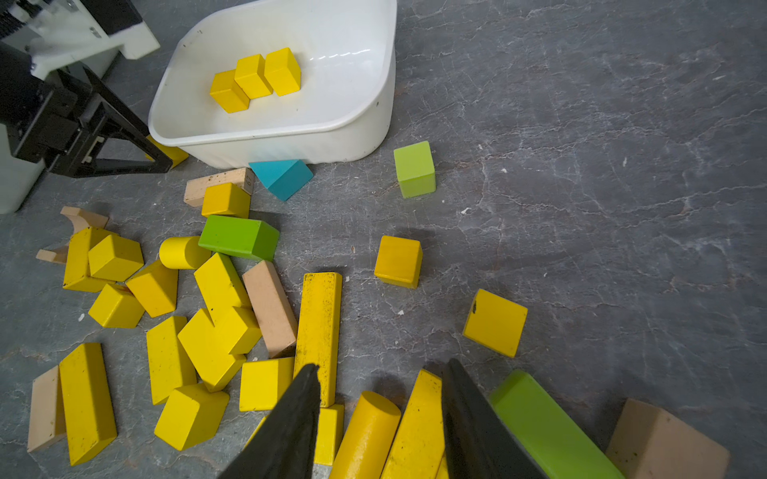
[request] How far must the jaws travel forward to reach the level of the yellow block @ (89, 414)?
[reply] 7.6 cm
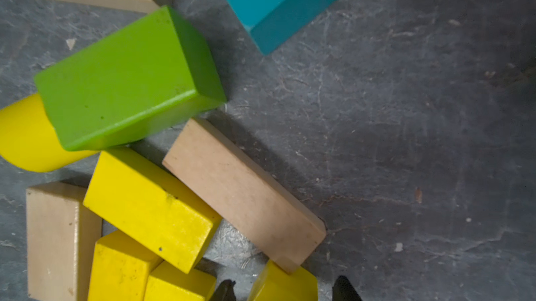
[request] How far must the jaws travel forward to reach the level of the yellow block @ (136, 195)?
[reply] 2.5 cm
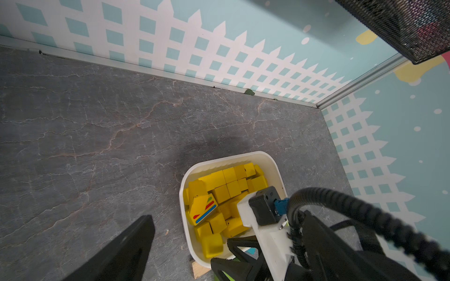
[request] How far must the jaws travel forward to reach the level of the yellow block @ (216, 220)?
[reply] 14.3 cm
